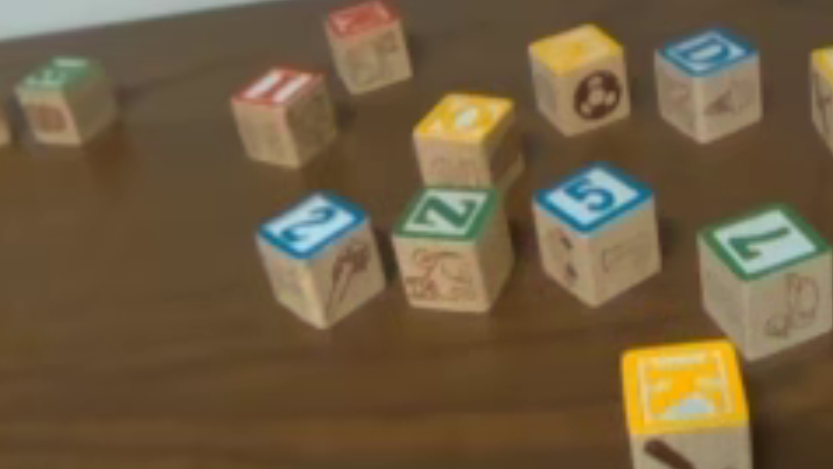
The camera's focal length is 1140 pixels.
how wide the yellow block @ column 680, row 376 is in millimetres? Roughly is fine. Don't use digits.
Thirty millimetres
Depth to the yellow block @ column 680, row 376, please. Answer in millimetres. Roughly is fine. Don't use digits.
Two hundred ninety-nine millimetres
